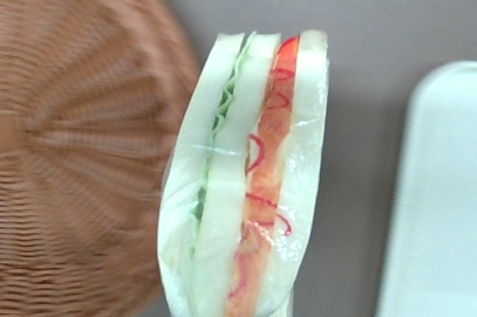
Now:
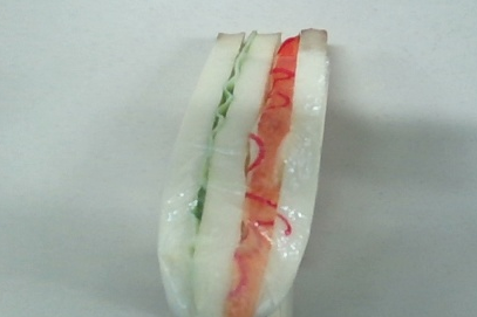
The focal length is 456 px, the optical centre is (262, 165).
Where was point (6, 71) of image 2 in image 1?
[445, 194]
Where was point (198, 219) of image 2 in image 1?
moved
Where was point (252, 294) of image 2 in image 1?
moved
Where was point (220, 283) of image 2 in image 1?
moved
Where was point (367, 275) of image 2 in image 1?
out of view
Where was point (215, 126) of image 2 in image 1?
moved
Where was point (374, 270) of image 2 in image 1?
out of view
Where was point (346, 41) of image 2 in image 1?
out of view
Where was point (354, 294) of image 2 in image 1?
out of view
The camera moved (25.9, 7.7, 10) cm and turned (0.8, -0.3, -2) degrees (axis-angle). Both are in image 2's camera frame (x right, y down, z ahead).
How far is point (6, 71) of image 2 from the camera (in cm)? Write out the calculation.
Same point in image 1: (445, 194)
Lens distortion: small
With the camera's turn undone = (445, 194) rotated by (-0.8, 0.3, 2) degrees = (447, 207)
Parallax in x = 447 - 6 = 441 px
Pixels from centre = 447 - 262 = 185 px
Depth = (focal length · move right - pixels from centre · move ahead) / parallax = (456 · 25.9 - 185 · 10) / 441 = (11810.4 - 1850) / 441 = 9960.4 / 441 = 22.6 cm
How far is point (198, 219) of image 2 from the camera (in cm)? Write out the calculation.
Same point in image 1: it moved, so can't triangulate
Depth by eye ≈ 13.1 cm
